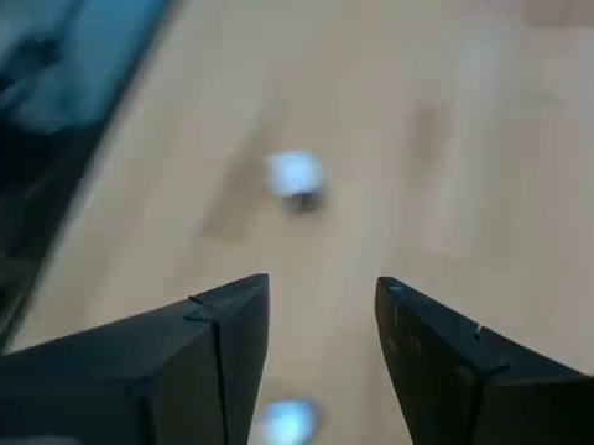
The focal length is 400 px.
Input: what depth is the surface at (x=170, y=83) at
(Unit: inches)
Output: 11.9 inches
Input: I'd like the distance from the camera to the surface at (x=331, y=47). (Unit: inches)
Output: 10.9 inches
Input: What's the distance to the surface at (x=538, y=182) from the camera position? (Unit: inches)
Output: 8.1 inches
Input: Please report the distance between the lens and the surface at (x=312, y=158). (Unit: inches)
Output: 9.6 inches
